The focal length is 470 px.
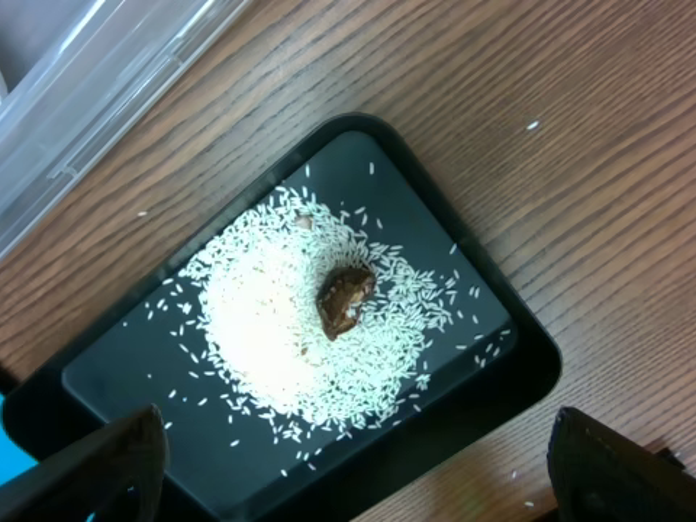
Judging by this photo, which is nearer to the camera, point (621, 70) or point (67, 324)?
point (621, 70)

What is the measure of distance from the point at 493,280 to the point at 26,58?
0.277m

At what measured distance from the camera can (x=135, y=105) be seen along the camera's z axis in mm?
246

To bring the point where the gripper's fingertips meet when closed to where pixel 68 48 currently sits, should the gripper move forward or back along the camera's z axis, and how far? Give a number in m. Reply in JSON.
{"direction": "forward", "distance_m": 0.050}

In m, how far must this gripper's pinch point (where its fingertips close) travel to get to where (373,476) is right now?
0.232

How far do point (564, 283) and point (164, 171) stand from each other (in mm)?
242

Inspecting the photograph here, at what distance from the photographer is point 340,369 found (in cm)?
29.5

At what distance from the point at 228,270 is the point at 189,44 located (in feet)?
0.398

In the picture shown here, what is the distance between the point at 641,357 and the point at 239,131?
0.929 ft

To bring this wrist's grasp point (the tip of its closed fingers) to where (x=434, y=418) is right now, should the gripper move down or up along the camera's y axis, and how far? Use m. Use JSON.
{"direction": "down", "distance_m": 0.066}

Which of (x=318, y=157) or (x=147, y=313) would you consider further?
(x=147, y=313)

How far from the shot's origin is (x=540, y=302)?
0.286m

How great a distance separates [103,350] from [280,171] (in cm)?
16.0

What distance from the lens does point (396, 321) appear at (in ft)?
0.933

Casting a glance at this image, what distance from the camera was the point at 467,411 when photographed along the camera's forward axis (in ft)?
0.942

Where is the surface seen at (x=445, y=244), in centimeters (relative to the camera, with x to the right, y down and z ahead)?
(5.7, -1.0, 27.0)

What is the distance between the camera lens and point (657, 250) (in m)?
0.274

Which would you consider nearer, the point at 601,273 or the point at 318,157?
the point at 318,157

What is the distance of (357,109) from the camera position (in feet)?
0.823

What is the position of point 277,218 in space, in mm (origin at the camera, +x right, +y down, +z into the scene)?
(-39, -24, 266)

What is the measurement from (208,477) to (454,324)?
0.656 feet

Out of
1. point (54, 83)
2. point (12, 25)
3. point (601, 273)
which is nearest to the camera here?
point (54, 83)

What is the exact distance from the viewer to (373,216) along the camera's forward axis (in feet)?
0.870

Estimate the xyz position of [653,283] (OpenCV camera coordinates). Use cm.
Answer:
(18.6, 1.4, 28.1)

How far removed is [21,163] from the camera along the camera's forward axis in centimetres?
25.1

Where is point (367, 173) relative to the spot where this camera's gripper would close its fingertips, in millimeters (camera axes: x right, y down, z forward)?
(10, -83, 163)

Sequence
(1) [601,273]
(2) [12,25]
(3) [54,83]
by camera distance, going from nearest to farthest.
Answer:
(3) [54,83], (2) [12,25], (1) [601,273]
